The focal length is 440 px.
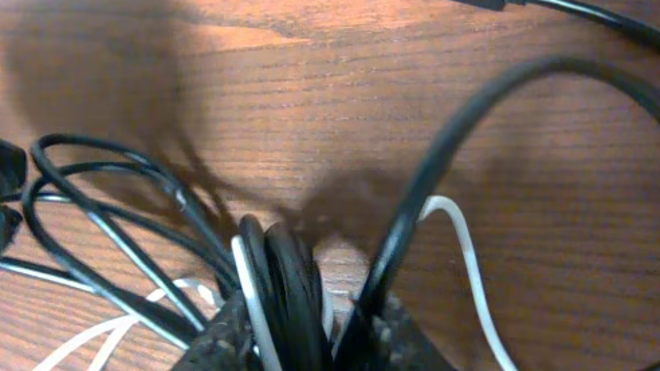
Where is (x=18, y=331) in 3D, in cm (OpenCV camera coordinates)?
(-13.9, 6.5, 18.4)

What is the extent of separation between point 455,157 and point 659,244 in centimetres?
5.6

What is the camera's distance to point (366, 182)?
0.15 metres

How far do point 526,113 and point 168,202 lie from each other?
0.13m

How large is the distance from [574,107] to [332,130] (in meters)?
0.07

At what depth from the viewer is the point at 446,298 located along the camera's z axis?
0.13 m

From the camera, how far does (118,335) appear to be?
16.7 centimetres

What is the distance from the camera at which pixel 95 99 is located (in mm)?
199

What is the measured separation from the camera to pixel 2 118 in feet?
0.72

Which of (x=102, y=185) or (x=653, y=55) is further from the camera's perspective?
(x=102, y=185)

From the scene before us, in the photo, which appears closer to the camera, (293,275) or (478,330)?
(293,275)

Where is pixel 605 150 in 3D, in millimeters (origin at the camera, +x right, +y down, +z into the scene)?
(77, -10, 127)

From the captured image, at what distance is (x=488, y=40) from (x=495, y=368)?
0.329ft

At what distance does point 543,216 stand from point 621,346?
3.7cm

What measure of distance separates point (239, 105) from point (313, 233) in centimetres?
6.1

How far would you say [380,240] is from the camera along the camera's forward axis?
0.14 m

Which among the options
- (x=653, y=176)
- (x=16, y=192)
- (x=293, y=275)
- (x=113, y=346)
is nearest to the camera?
(x=293, y=275)

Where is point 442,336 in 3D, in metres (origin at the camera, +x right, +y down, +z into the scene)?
(0.032, 0.044, 0.131)

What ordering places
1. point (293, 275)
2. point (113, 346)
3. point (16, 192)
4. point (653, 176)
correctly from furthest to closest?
1. point (113, 346)
2. point (16, 192)
3. point (653, 176)
4. point (293, 275)

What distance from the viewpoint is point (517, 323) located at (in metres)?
0.12

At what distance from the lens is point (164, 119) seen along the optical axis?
182 millimetres

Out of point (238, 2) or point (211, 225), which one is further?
point (238, 2)

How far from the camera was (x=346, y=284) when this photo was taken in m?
0.14
